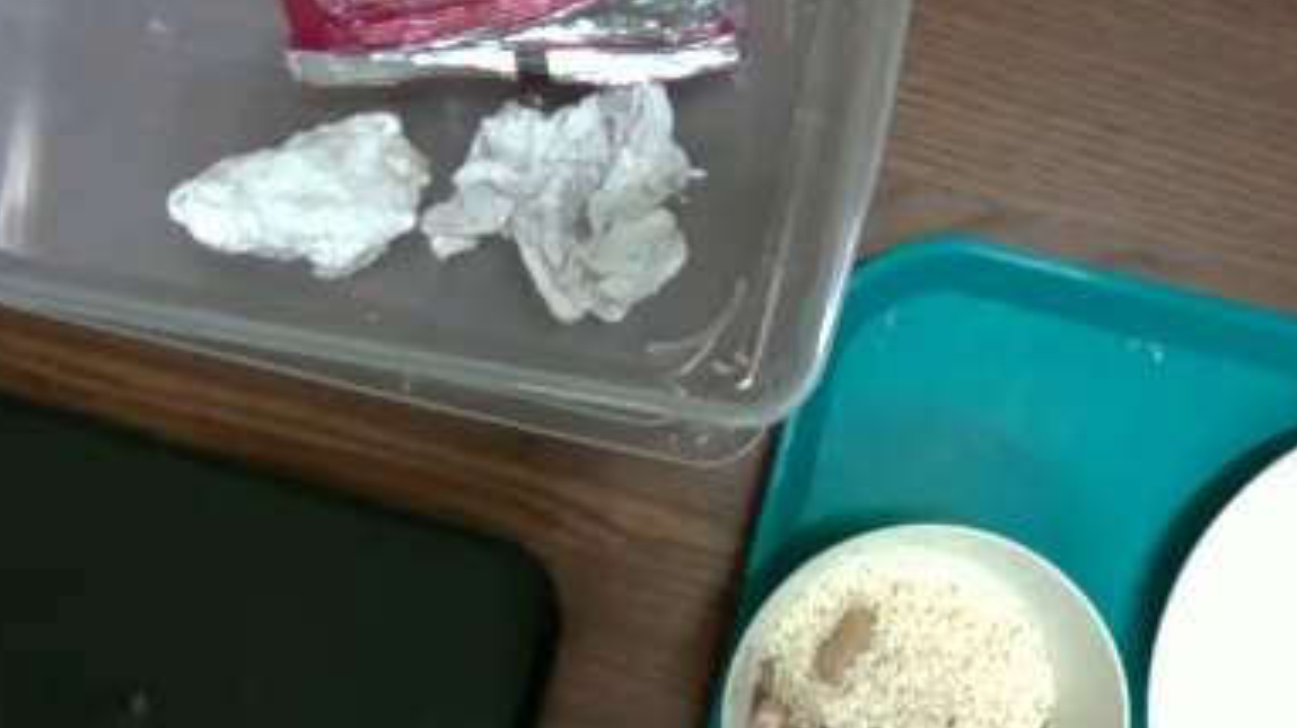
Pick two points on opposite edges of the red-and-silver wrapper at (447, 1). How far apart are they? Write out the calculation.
Real size: about 12.6 cm
Endpoints: (286, 1), (733, 1)
Apparent size = 733 - 286 = 447 px
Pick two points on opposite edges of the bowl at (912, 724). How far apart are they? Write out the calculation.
Real size: about 12.0 cm
Endpoints: (723, 724), (1129, 724)
Apparent size = 1129 - 723 = 406 px
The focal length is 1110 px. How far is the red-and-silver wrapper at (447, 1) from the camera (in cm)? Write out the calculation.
Depth = focal length * real size / apparent size = 1110 * 12.6 / 447 = 31.3 cm
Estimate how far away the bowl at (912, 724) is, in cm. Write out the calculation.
Depth = focal length * real size / apparent size = 1110 * 12.0 / 406 = 32.8 cm
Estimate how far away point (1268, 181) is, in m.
0.359
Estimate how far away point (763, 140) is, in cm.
34.7
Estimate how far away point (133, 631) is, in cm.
35.9
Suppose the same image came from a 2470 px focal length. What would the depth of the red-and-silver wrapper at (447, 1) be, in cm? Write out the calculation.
Depth = focal length * real size / apparent size = 2470 * 12.6 / 447 = 69.6 cm
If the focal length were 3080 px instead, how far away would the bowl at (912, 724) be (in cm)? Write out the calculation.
Depth = focal length * real size / apparent size = 3080 * 12.0 / 406 = 91.0 cm
